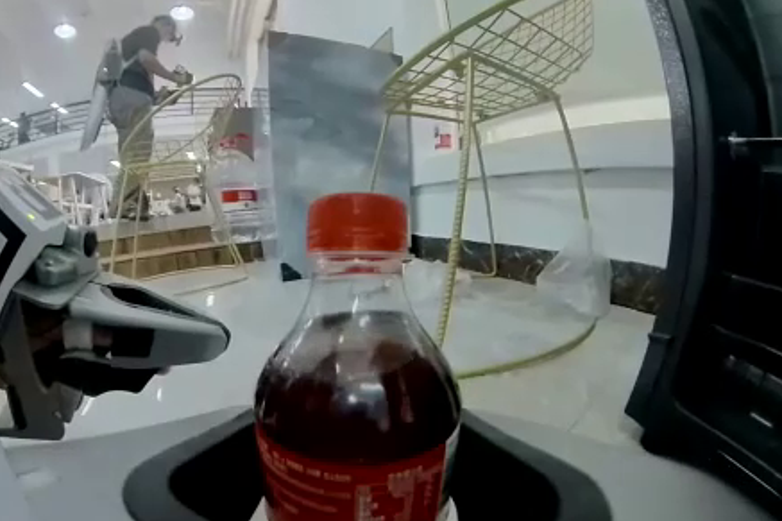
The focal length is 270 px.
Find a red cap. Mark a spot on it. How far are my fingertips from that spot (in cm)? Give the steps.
Where the fingertips would meet: pixel (341, 401), depth: about 10.7 cm
Red cap: pixel (357, 221), depth: about 7.8 cm
Forward = object depth - fingertip depth = 7.8 - 10.7 = -2.9 cm
Right of the fingertips: about 0.7 cm
Down from the fingertips: about -6.9 cm
Straight-line distance = sqrt(forward^2 + right^2 + down^2) = sqrt((-2.9)^2 + 0.7^2 + (-6.9)^2) = 7.5 cm
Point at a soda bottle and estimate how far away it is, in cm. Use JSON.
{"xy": [357, 396], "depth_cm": 6.5}
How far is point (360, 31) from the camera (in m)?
1.13
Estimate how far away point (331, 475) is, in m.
0.06
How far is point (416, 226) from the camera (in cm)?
102.8
